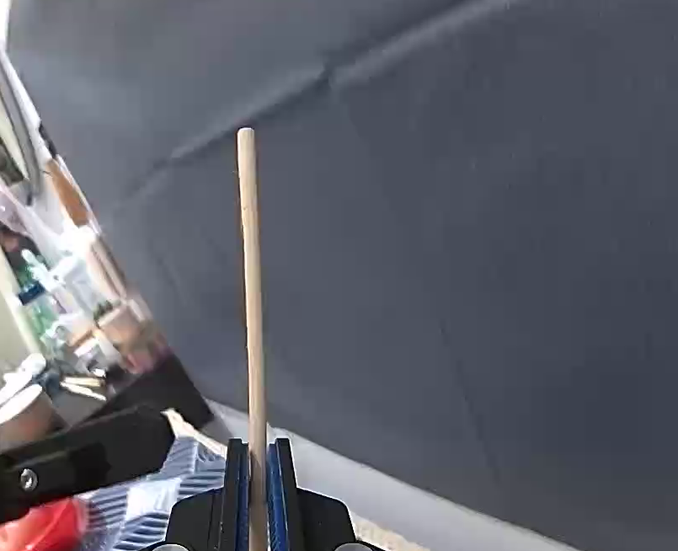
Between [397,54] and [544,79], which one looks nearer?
[544,79]

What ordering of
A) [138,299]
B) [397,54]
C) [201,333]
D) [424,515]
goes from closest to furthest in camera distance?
[397,54] < [424,515] < [201,333] < [138,299]

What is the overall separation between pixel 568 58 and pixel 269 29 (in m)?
0.148

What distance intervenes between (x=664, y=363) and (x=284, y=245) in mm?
239

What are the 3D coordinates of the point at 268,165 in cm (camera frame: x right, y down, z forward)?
(-4.0, -6.5, 30.1)

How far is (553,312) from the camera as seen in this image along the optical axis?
0.206m

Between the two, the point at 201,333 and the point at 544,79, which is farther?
the point at 201,333

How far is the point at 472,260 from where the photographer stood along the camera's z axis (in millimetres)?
227

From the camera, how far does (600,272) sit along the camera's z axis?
0.588ft

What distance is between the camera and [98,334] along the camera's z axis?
0.808 meters

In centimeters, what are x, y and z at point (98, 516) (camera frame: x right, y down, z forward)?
(-28.5, 29.3, 53.3)

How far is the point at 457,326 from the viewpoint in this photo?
258 mm

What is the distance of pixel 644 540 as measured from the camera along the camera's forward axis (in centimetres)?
22.1

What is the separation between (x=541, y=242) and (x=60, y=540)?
0.568 m

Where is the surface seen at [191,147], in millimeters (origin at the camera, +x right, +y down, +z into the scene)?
(-103, -94, 354)

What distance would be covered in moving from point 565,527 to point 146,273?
21.56 inches

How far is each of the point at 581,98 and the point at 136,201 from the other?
1.512ft

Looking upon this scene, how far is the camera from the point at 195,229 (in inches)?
16.88

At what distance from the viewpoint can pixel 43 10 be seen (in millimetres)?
419

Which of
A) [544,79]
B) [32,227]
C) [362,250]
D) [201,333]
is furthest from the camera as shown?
[32,227]

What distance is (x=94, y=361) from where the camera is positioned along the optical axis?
2.752 ft

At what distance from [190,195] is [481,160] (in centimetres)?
26.8

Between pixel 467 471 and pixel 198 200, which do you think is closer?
pixel 467 471
